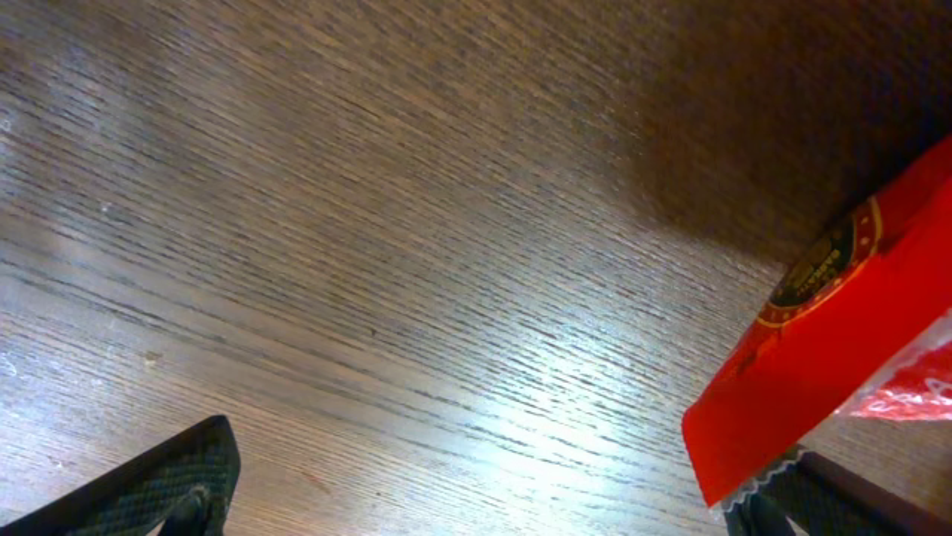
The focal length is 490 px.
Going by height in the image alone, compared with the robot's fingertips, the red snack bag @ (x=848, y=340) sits higher.
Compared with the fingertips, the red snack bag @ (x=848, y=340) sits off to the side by 2.3 in to the right.
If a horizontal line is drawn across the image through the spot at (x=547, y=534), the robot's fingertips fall above it.
